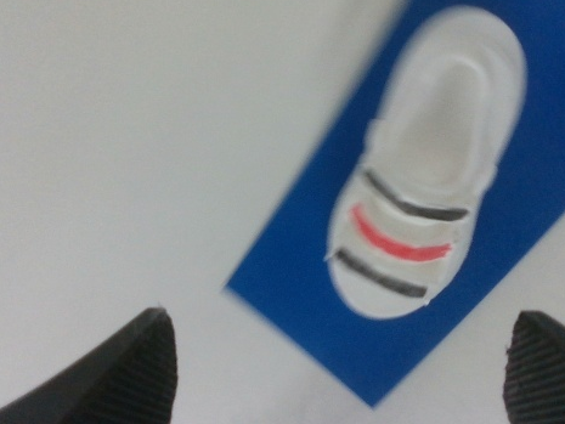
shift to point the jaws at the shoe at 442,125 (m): 0.050 to the right; 0.021 up
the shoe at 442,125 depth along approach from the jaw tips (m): 0.130
